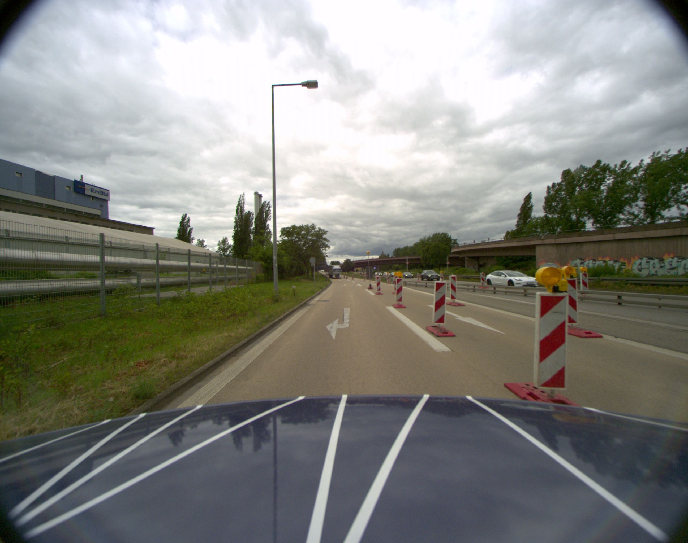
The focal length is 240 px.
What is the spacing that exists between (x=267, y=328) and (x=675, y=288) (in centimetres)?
1947

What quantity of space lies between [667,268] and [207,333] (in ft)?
117

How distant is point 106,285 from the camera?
739 cm

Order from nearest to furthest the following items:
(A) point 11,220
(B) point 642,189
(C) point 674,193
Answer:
1. (A) point 11,220
2. (C) point 674,193
3. (B) point 642,189

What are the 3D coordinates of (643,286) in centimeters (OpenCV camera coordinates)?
(1643, 69, 1334)

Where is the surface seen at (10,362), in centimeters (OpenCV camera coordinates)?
(-519, 136, 375)

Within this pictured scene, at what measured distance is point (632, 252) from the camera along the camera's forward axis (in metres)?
24.1

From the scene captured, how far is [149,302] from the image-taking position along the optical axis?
10.2 meters

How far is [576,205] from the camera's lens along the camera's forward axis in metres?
44.6

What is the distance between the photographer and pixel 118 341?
5.63 m

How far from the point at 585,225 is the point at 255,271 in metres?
69.9

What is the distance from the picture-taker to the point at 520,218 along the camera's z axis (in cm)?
6624

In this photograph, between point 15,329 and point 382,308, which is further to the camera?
point 382,308

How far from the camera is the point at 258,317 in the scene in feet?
28.6

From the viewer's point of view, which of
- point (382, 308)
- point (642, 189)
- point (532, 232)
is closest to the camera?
point (382, 308)

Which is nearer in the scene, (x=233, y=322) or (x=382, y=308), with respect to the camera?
(x=233, y=322)

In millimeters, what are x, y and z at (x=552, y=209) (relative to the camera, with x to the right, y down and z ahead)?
(43282, -13617, 50505)

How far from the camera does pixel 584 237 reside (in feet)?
94.1

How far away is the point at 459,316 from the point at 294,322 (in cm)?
587

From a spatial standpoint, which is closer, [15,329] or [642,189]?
[15,329]

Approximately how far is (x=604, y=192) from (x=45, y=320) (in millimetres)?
63263

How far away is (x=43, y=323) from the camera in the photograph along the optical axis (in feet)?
21.4

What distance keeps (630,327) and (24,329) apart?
49.8 ft
